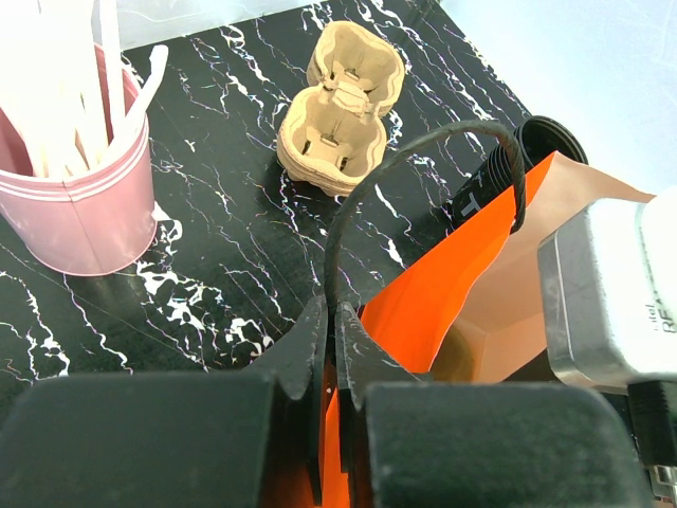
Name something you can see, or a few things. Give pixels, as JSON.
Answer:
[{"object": "black loop handle", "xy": [423, 139]}, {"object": "orange paper bag", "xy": [444, 296]}]

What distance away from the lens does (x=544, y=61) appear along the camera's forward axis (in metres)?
0.66

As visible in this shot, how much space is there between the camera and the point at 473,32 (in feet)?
2.28

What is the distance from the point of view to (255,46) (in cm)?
50.7

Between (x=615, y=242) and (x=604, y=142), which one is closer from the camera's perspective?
(x=615, y=242)

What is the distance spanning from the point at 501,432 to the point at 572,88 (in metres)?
0.77

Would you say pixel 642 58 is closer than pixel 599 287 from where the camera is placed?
No

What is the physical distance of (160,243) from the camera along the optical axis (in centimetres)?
37.9

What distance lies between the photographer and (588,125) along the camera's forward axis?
25.92 inches

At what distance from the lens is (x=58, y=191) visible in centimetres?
22.8

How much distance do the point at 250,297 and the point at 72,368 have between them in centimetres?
15.2

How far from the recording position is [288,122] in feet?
1.30

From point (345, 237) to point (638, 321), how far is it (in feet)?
1.23

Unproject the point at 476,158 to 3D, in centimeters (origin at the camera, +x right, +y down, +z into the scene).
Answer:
(19.1, -14.0, 57.6)

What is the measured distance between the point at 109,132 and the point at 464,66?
55.3 centimetres

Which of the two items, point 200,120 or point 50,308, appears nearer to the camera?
point 50,308

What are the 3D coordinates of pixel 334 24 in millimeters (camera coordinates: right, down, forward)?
(-6, -264, 463)

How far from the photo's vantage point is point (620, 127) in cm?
62.8
